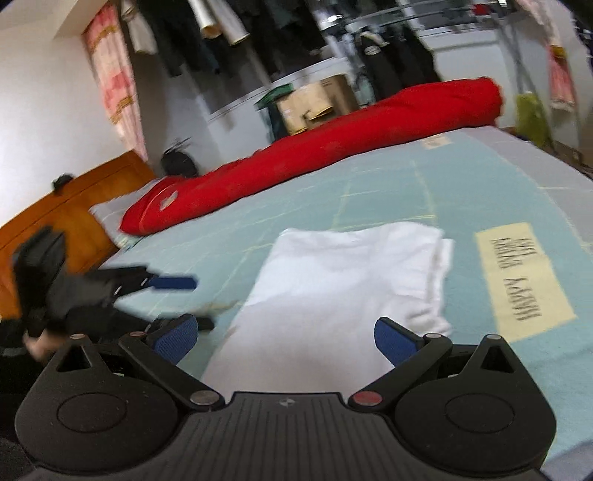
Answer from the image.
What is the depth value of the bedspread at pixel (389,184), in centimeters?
In camera coordinates, the bedspread at pixel (389,184) has a depth of 50.8 centimeters.
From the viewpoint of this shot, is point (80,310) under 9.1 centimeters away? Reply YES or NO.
NO.
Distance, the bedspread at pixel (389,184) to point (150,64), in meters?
The bedspread at pixel (389,184) and point (150,64) sit about 2.826 meters from each other.
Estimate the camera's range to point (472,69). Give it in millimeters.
Point (472,69) is at a depth of 1618 millimeters.
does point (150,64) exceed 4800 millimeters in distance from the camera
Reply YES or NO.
NO.
